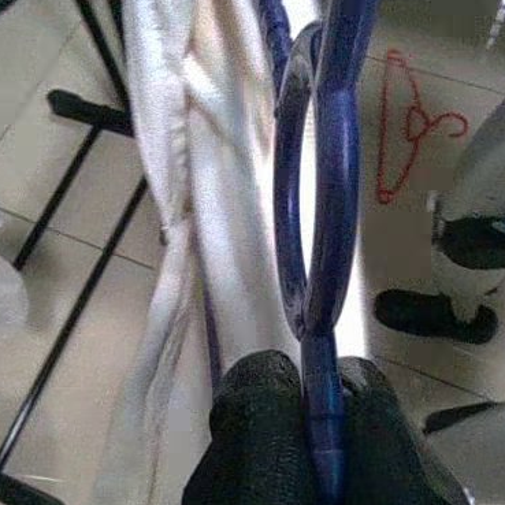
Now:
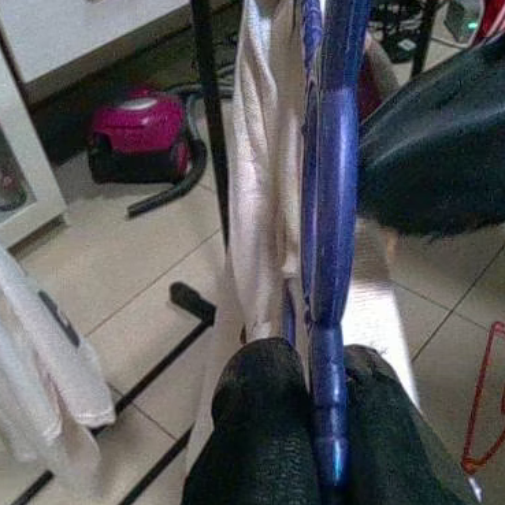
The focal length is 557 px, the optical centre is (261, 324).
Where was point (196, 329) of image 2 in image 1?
[89, 135]
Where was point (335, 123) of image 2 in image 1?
moved
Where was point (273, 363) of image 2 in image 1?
on the gripper
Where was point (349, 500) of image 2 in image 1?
on the gripper
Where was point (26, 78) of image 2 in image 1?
out of view
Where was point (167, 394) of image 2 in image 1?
[80, 209]
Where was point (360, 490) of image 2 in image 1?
on the gripper
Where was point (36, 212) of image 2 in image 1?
out of view
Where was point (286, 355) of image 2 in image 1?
on the gripper
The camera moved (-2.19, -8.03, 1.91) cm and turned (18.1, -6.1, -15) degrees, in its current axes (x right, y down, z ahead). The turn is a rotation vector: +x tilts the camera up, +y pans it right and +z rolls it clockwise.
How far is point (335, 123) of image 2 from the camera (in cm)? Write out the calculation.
Same point in image 1: it moved, so can't triangulate
Estimated depth ≈ 6.9 cm
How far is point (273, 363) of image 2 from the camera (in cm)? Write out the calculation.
Same point in image 1: it moves with the camera, so can't triangulate
Estimated depth ≈ 7.7 cm
